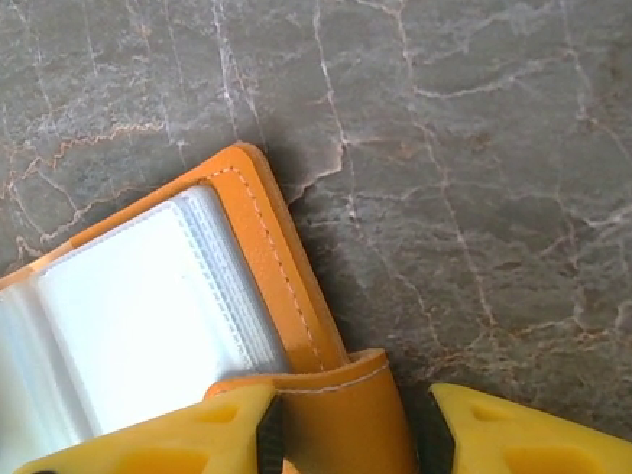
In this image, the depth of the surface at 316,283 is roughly 0.097 meters.
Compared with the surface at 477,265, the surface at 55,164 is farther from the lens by 0.055 meters.
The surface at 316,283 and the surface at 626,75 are 0.056 meters apart.
